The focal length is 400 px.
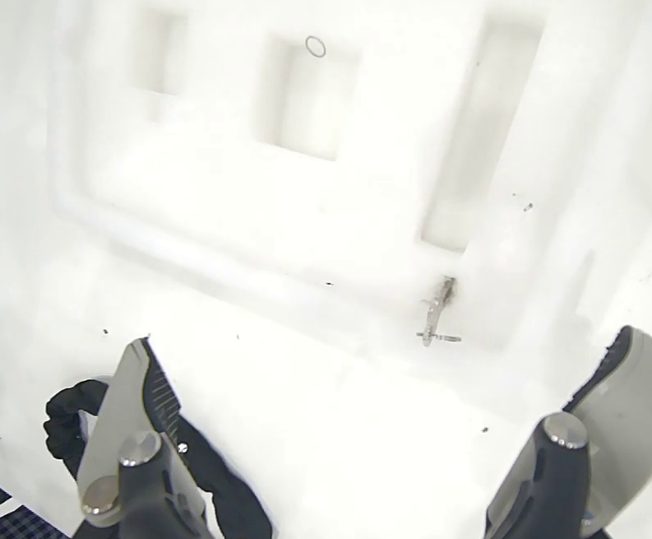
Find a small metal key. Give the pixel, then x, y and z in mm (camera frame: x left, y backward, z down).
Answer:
[434,313], at (-51, -181, 21)

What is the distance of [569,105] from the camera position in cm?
14.6

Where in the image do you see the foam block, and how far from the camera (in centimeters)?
(381, 226), 18.9 centimeters

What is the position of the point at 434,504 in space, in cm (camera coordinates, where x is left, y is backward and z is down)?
(-7.0, -23.5, 15.5)

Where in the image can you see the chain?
[229,486]

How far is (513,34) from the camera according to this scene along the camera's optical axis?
0.153 meters

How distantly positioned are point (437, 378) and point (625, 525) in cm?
13.7

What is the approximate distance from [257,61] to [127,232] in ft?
0.411

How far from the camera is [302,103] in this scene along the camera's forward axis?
0.650 ft

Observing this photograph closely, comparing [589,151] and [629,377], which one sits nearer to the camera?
[629,377]

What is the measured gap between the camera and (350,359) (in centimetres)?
24.5

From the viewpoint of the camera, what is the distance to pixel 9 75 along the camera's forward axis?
333 millimetres

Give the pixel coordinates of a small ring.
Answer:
(316, 47)

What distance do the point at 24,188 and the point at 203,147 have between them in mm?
223

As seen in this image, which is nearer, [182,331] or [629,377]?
[629,377]

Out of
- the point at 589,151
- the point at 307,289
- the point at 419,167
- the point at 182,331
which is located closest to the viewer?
the point at 589,151

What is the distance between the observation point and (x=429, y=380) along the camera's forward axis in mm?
224

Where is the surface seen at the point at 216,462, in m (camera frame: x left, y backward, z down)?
(0.087, -0.301, 0.151)

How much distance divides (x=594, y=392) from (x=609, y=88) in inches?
4.71

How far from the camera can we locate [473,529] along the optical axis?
0.225 metres

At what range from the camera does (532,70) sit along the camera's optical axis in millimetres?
151
